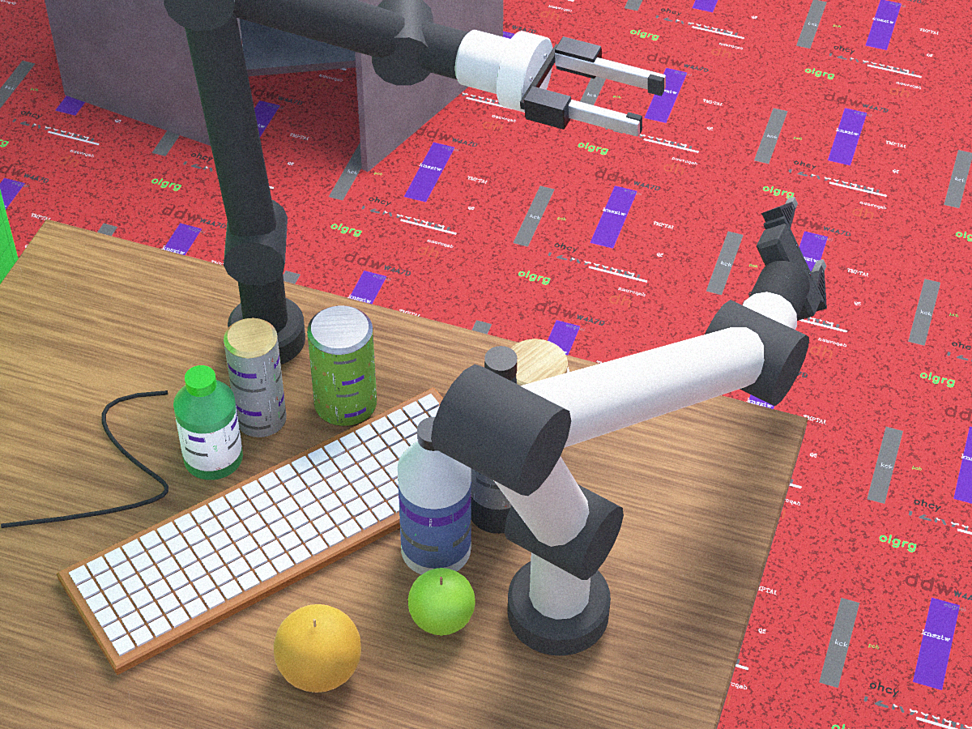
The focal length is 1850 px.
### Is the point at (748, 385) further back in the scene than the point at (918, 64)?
no

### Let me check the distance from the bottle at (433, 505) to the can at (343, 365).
about 21 cm

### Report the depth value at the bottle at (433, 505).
about 172 cm

